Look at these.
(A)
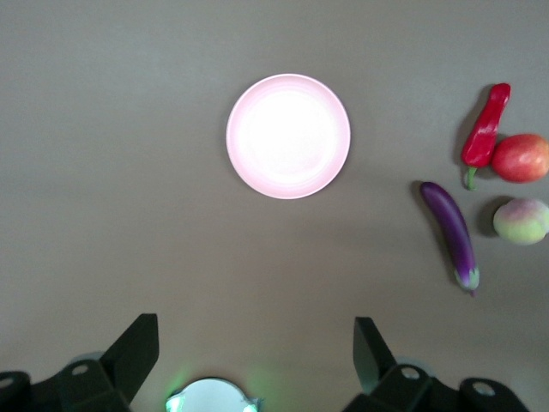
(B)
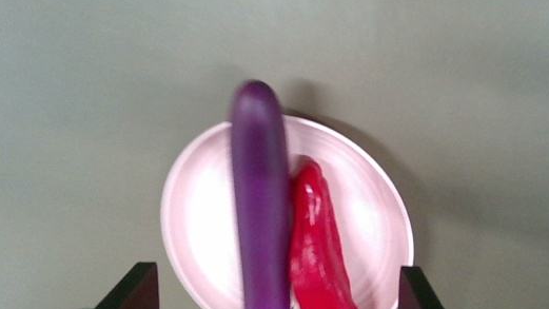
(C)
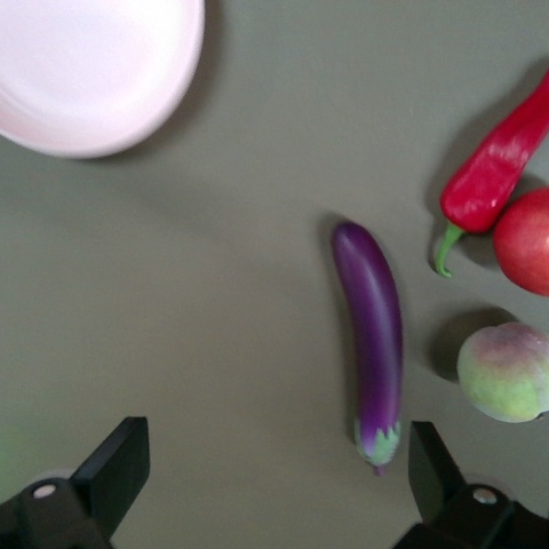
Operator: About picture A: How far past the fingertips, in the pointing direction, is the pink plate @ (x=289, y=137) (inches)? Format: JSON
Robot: {"result_in": 15.8}
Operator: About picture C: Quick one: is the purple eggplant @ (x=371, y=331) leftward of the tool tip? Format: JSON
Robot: {"result": false}
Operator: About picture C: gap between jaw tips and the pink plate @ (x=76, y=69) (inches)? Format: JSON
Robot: {"result_in": 11.8}
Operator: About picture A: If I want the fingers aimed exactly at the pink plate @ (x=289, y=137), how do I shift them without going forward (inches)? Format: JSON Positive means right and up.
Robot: {"right_in": 1.2, "up_in": 5.8}
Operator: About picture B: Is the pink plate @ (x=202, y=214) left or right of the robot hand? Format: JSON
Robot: {"result": "left"}
